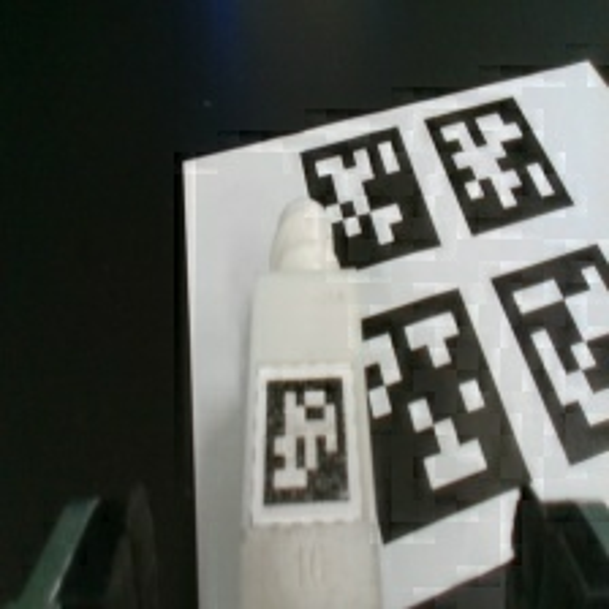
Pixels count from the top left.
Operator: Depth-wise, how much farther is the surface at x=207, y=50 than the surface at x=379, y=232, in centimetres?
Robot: The gap is 6.0 cm.
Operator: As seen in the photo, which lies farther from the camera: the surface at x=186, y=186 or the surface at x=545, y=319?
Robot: The surface at x=186, y=186 is further.
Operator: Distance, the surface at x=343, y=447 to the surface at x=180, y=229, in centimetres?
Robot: About 10.5 cm apart.
